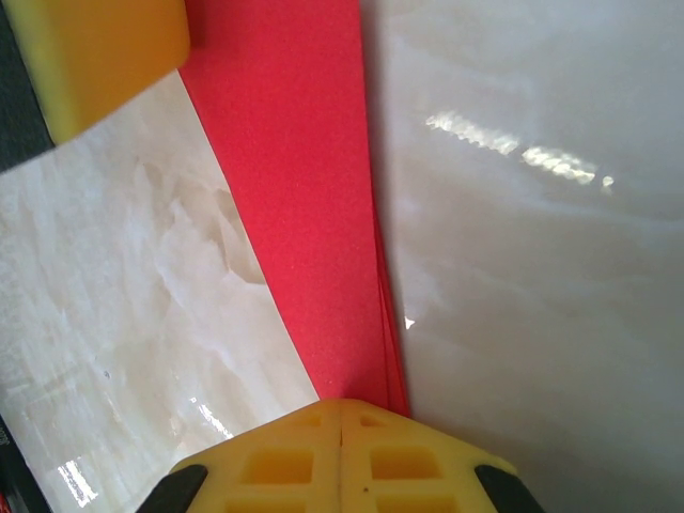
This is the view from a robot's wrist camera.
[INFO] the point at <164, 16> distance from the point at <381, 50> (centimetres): 4
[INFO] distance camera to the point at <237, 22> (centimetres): 8
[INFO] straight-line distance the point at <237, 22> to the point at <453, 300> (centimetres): 7
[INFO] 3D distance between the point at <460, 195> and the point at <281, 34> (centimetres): 4
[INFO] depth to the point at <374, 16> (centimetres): 7
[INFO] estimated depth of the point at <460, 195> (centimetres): 7
